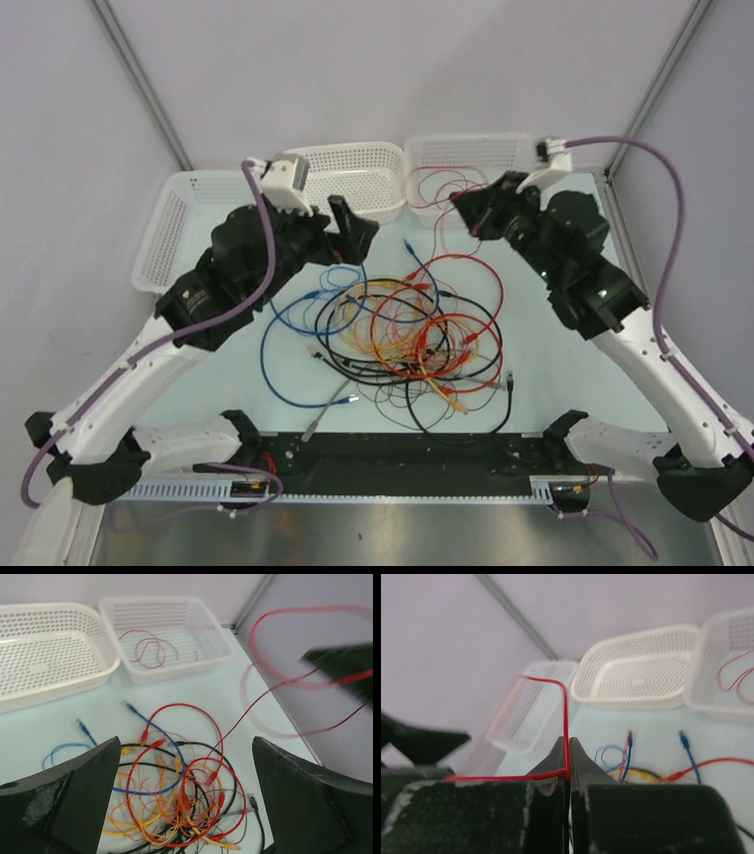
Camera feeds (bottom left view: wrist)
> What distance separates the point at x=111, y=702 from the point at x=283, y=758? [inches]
about 21.0 in
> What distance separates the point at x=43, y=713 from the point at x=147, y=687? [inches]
about 10.2 in
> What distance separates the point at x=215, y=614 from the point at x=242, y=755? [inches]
about 21.8 in
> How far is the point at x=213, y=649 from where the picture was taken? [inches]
about 29.4 in
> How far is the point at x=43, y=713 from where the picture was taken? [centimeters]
about 50.6 cm
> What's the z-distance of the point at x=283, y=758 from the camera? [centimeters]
about 10.5 cm
